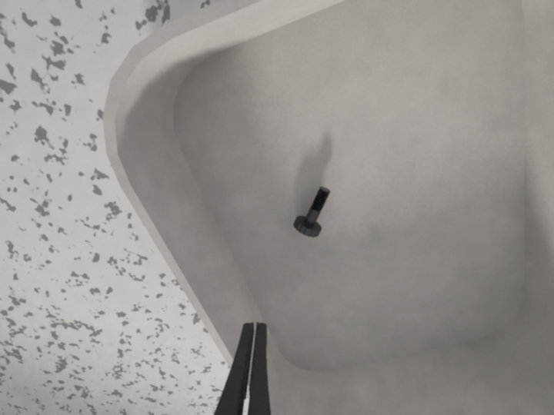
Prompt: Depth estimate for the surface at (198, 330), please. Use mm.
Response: 256

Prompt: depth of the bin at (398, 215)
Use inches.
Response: 8.1

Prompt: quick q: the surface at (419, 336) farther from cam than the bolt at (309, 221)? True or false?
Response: True

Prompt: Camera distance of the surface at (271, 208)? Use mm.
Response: 204

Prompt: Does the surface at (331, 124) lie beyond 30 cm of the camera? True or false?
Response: False

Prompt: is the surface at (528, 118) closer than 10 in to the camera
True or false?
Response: True

